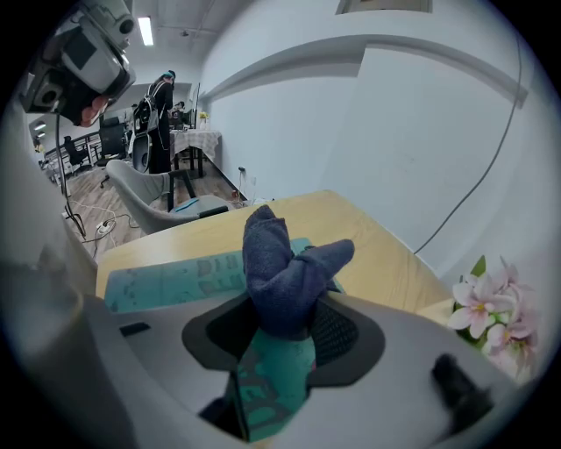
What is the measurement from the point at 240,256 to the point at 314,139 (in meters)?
0.755

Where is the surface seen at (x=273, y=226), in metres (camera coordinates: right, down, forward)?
(-0.008, 0.002, 0.114)

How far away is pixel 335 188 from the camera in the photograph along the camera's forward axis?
2.076 feet

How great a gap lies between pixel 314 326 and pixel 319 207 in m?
0.294

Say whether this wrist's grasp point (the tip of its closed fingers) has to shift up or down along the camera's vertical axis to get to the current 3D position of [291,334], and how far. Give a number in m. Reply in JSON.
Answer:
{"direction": "down", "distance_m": 0.028}

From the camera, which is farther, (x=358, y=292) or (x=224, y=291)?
(x=358, y=292)

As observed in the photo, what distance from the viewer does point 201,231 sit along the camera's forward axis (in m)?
0.196

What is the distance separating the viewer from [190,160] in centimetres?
219.1

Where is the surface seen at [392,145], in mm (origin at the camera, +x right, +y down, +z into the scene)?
(420, -301, 375)

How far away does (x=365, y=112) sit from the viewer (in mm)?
405

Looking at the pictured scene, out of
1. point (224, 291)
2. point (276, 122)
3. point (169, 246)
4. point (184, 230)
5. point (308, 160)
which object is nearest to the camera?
point (224, 291)

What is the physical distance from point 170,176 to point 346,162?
93.6cm

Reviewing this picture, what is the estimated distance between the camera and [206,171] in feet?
7.629

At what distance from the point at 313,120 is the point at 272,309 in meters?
0.855

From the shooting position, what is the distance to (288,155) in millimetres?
854

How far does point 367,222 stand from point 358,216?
1.24 inches

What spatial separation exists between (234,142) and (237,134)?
142 millimetres

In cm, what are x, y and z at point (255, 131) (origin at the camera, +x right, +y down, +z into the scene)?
(-25.7, -89.8, 111.9)

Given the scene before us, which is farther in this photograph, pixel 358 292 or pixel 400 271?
pixel 400 271

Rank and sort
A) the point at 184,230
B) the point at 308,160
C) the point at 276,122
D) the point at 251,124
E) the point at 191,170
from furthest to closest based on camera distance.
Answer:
1. the point at 191,170
2. the point at 251,124
3. the point at 276,122
4. the point at 308,160
5. the point at 184,230

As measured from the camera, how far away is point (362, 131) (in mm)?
447

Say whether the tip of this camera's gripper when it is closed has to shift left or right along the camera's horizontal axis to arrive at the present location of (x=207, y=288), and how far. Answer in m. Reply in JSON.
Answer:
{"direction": "left", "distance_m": 0.063}

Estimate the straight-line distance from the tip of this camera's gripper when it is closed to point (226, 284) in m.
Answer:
0.048

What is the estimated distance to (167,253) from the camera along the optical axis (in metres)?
0.152

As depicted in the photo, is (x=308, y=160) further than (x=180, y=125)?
No

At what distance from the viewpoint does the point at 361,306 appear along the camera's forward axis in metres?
0.062

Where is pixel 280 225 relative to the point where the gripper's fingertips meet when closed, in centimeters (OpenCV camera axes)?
(0.6, -5.1, 1.1)
